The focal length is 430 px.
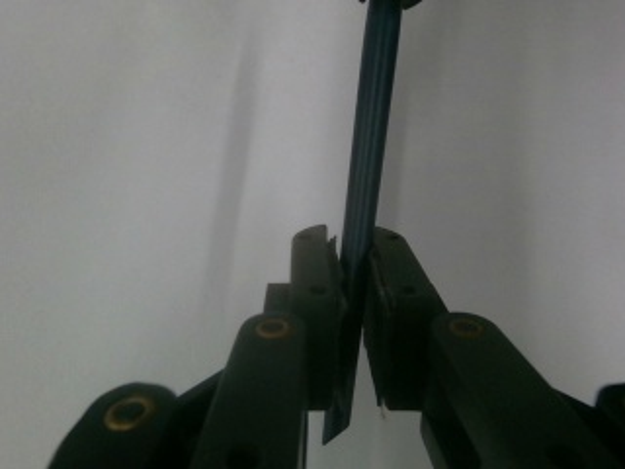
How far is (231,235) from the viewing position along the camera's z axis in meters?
0.153

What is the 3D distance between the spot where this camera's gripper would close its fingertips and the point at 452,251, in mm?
60

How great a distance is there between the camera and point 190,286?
148mm

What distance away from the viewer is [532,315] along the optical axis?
0.151 meters

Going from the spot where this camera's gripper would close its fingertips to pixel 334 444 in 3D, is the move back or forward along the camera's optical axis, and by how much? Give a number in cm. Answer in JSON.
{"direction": "forward", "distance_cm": 2.3}

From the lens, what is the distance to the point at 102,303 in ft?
0.476

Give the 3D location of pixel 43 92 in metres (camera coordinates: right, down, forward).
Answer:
(-0.105, -0.055, 0.163)

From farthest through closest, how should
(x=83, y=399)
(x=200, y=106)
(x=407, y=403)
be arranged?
(x=200, y=106) → (x=83, y=399) → (x=407, y=403)

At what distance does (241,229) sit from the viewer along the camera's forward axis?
0.154 meters

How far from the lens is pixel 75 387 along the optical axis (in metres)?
0.138

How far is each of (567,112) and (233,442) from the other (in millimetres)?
182

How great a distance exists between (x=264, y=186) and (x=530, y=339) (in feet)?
0.359

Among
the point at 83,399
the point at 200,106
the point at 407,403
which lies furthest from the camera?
the point at 200,106

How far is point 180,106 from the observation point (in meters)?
0.164

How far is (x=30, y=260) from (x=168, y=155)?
0.061 m

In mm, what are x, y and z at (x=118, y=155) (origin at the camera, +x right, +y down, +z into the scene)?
(-73, -30, 158)

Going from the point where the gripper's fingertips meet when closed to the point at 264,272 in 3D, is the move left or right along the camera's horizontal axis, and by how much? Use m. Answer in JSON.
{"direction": "left", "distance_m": 0.025}

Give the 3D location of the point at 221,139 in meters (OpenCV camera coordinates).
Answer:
(-0.035, -0.036, 0.162)

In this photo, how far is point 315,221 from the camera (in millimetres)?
156

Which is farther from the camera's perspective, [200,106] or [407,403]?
[200,106]

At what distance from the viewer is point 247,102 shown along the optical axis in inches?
6.53

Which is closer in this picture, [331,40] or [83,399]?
[83,399]

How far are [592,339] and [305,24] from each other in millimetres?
163

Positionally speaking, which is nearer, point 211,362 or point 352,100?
point 211,362

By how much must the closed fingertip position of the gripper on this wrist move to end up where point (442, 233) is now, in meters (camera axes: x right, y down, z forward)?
(0.040, -0.008, 0.043)

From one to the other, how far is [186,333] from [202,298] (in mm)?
13
